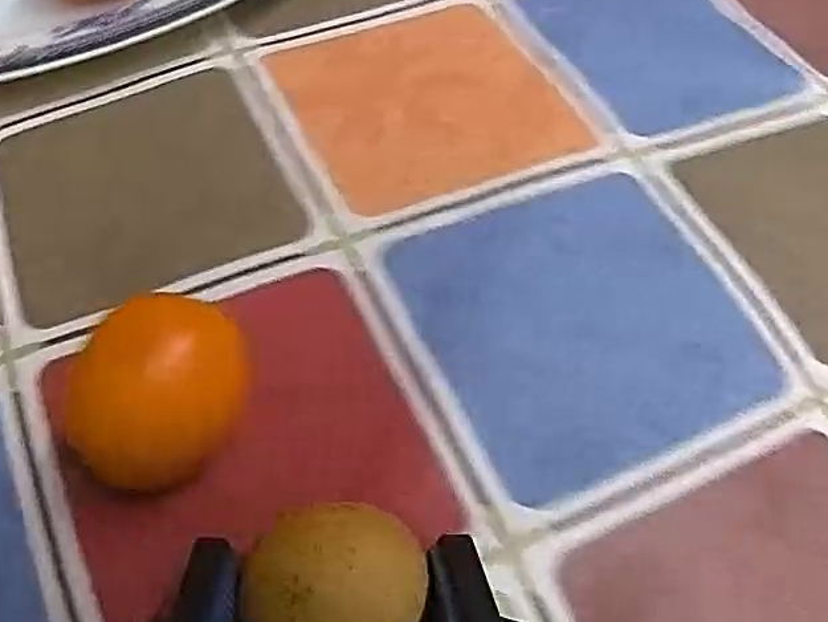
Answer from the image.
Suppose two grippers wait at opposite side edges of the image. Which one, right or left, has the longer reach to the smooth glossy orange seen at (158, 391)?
Right

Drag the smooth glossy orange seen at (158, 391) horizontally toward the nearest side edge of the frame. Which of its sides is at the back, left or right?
Right

